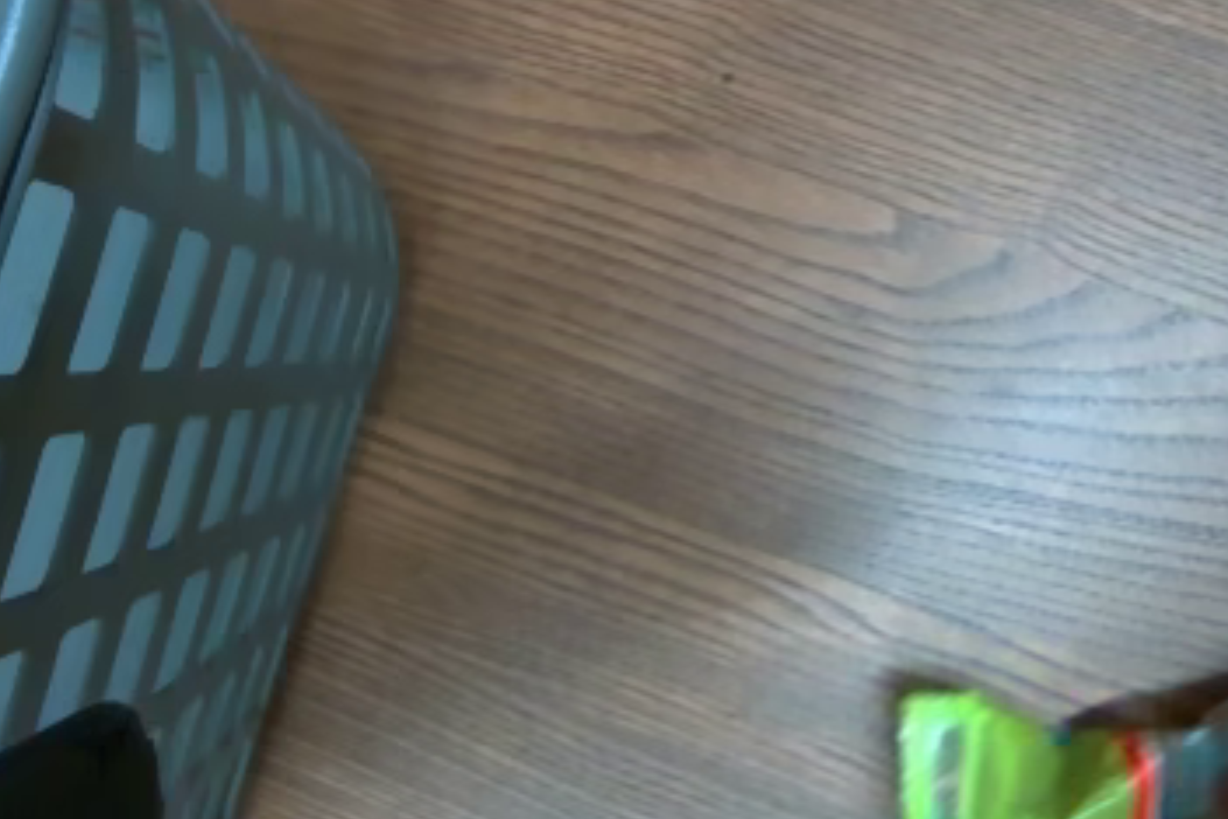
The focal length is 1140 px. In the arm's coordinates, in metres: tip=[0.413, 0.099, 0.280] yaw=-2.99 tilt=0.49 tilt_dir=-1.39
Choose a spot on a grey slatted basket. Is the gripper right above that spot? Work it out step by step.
Grey slatted basket: pixel (131, 285)
Where the gripper would land: (750, 504)
Error right in the image: about -0.098 m
Error up in the image: about 0.050 m
Image right, in the arm's axes = (cos(yaw), sin(yaw)) = (cos(-2.99), sin(-2.99)) = (-0.989, -0.151)
Image up, in the arm's axes = (-sin(yaw), cos(yaw)) = (0.151, -0.989)
Move = error right * image right + error up * image up = -0.098 * (-0.989, -0.151) + 0.050 * (0.151, -0.989) = (0.104, -0.035) m
Goal = tip + move = (0.413, 0.099) + (0.104, -0.035) = (0.517, 0.064) m
Length of the move = sqrt(0.104^2 + (-0.035)^2) = 0.110 m
Lined up (within 0.02 m)? 0.110 >= 0.02, so no
